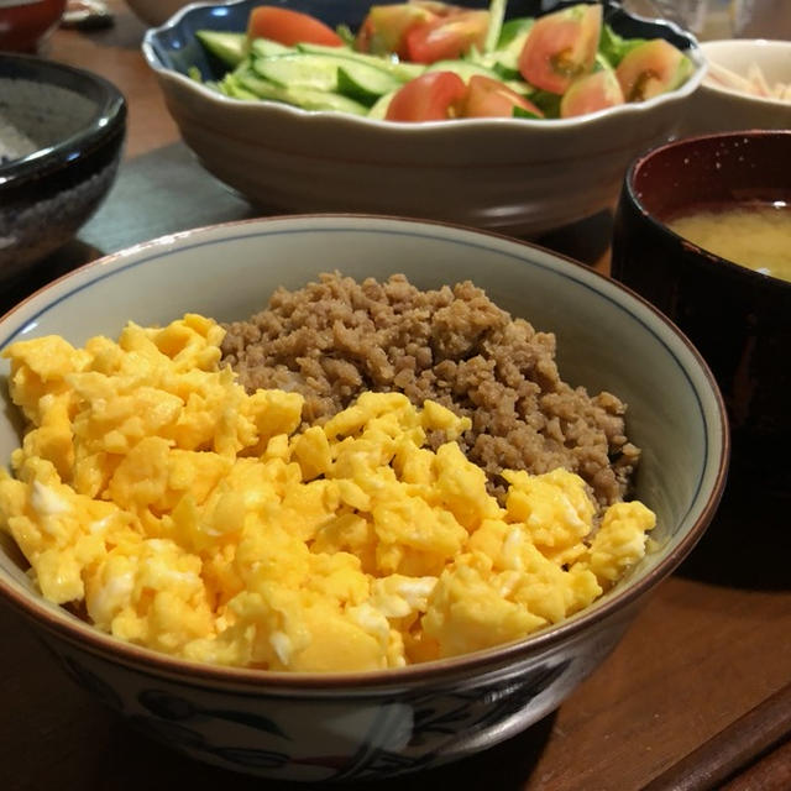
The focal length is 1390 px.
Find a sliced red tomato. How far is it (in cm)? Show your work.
Location: (289, 27)
Opposite edges: (250, 19), (342, 40)
Apparent size = √((342 - 250)² + (40 - 19)²) = 94 px
Physical size ≈ 3.5 cm
Distance = focal length · physical size / apparent size = 1390 · 3.5 / 94 = 51.8 cm
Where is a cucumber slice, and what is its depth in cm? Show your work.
Location: (298, 95)
Opposite edges: (236, 79), (367, 111)
Apparent size = √((367 - 236)² + (111 - 79)²) = 135 px
Physical size ≈ 4.5 cm
Distance = focal length · physical size / apparent size = 1390 · 4.5 / 135 = 46.3 cm
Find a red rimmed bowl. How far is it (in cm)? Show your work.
Location: (718, 283)
Opposite edges: (679, 140), (778, 491)
Apparent size = √((778 - 679)² + (491 - 140)²) = 365 px
Physical size ≈ 9.0 cm
Distance = focal length · physical size / apparent size = 1390 · 9.0 / 365 = 34.3 cm
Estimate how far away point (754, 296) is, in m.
0.328
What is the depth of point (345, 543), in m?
0.295
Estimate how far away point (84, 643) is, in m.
0.262
